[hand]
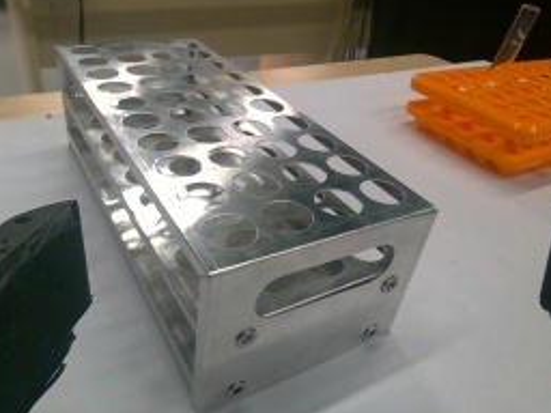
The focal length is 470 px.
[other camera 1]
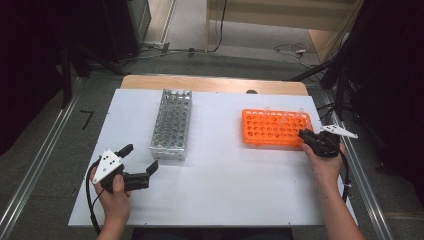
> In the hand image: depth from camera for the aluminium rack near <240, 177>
approx. 19.1 cm
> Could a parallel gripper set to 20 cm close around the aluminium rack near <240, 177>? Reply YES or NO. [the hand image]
YES
